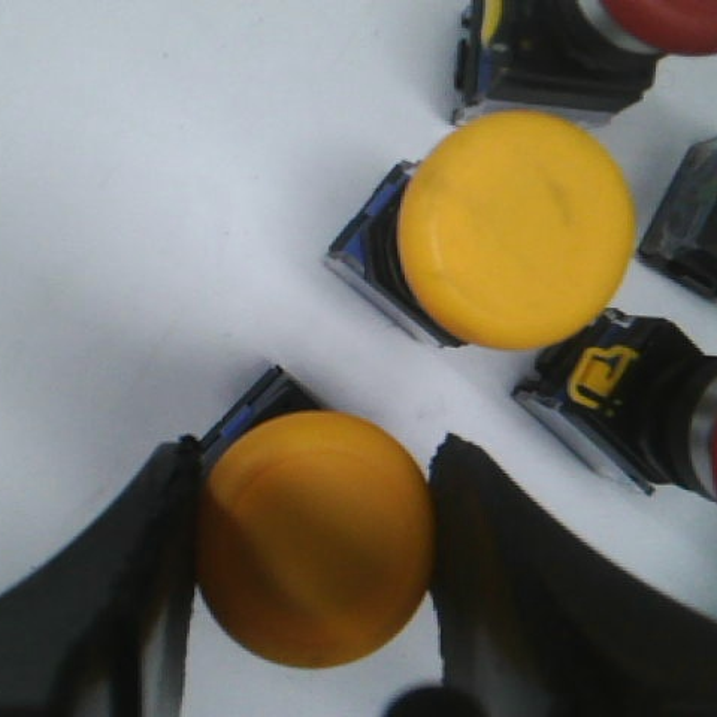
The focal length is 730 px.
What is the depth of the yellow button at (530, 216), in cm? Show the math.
Actual size ≈ 3.8 cm
Edges: (431, 316), (601, 146)
Size in pixels = √((601 − 431)² + (316 − 146)²) = 240 px
Distance = focal length × actual size / size in pixels = 730 × 3.8 / 240 = 11.6 cm
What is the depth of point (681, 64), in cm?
19.7
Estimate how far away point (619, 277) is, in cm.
11.9
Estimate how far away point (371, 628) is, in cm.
10.9
